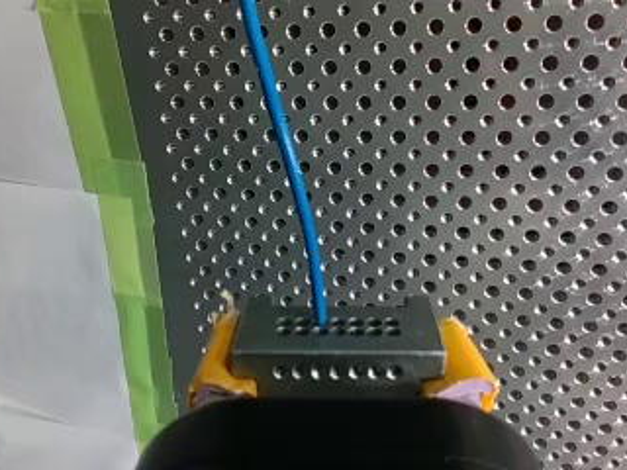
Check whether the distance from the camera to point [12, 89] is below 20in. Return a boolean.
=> True
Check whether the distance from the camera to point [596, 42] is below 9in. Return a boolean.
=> False
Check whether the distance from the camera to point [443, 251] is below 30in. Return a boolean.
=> True
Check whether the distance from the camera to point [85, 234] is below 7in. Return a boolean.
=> False
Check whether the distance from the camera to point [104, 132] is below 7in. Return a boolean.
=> False
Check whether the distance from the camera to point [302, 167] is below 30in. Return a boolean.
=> True
